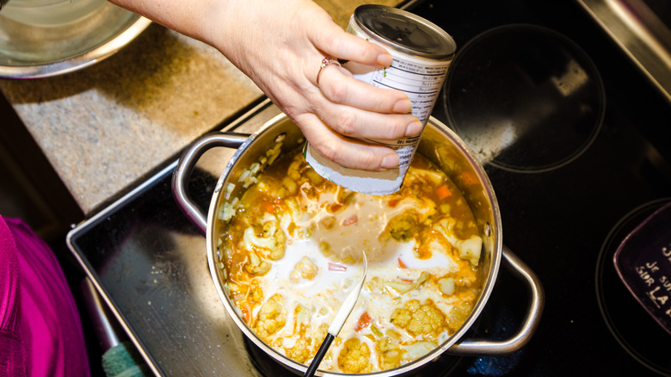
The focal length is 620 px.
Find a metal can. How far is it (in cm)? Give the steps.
Pixel: (403, 76)
Edge pixels: (362, 191), (415, 15)
Apparent size = sqrt((415 - 362)**2 + (191 - 15)**2) = 184 px
Actual size ~ 12.1 cm
Distance from the camera = focal length * actual size / apparent size = 620 * 12.1 / 184 = 40.8 cm
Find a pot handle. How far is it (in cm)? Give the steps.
Pixel: (526, 324)
Edge pixels: (486, 354), (535, 274)
Apparent size = sqrt((535 - 486)**2 + (354 - 274)**2) = 94 px
Actual size ~ 7.2 cm
Distance from the camera = focal length * actual size / apparent size = 620 * 7.2 / 94 = 47.5 cm
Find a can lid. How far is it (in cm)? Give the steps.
Pixel: (405, 31)
Edge pixels: (354, 10), (454, 50)
Apparent size = sqrt((454 - 354)**2 + (50 - 10)**2) = 108 px
Actual size ~ 7.2 cm
Distance from the camera = focal length * actual size / apparent size = 620 * 7.2 / 108 = 41.3 cm
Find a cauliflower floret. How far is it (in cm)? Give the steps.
Pixel: (420, 318)
Edge pixels: (391, 313), (444, 323)
Apparent size = sqrt((444 - 391)**2 + (323 - 313)**2) = 54 px
Actual size ~ 4.6 cm
Distance from the camera = focal length * actual size / apparent size = 620 * 4.6 / 54 = 52.8 cm
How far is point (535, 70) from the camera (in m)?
0.61
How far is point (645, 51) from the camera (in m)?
0.59
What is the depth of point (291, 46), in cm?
42.1
